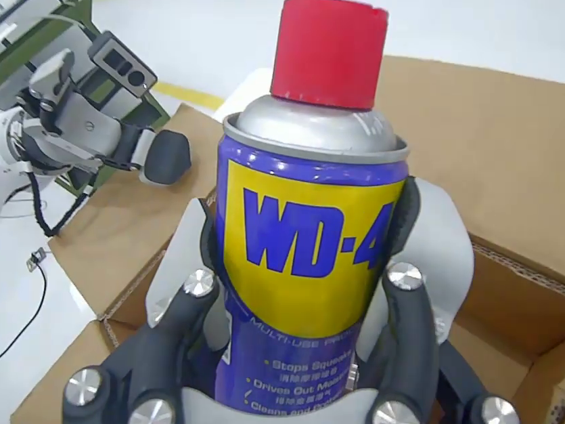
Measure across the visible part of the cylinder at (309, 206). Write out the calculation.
True span ~ 5.5 cm
Opposite edges: (217, 203), (392, 210)
Apparent span = sqrt((392 - 217)**2 + (210 - 203)**2) = 175 px
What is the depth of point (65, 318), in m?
1.385
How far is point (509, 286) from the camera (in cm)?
21.3
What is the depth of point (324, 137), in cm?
8.8
